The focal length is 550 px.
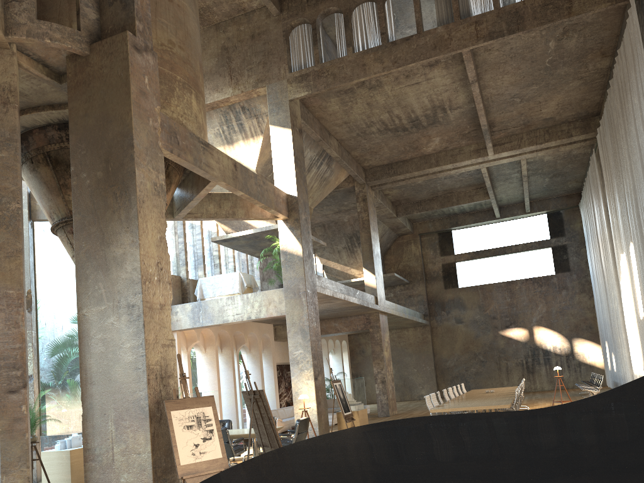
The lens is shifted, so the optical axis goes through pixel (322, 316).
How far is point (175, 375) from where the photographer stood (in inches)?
292

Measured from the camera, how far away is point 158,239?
746 centimetres

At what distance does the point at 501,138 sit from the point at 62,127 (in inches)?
586

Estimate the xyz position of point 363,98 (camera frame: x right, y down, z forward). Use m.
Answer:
(1.17, -6.17, 15.66)

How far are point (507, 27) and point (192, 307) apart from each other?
1036 cm

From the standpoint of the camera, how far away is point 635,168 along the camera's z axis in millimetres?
12959

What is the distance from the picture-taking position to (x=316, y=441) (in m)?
1.19

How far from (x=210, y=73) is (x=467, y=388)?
19.8 metres

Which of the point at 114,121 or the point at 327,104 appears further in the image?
the point at 327,104

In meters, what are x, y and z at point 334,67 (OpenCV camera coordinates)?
(0.31, -6.22, 13.82)

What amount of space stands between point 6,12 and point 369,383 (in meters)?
24.9

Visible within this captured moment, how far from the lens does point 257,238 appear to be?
17.4 meters

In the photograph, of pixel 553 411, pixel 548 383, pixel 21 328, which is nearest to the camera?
pixel 553 411

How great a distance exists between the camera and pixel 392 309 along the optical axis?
21.8 m

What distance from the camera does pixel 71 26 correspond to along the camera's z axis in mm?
9186

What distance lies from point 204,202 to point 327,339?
14.2 m

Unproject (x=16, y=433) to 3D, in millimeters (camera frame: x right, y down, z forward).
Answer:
(-3752, 1432, 6778)

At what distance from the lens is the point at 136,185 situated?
717cm

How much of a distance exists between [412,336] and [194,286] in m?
14.9

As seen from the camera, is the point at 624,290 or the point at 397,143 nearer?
the point at 624,290

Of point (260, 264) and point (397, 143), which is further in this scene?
point (260, 264)

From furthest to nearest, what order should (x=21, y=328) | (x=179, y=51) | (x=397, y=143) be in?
(x=397, y=143), (x=179, y=51), (x=21, y=328)

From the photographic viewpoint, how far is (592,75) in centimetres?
1558
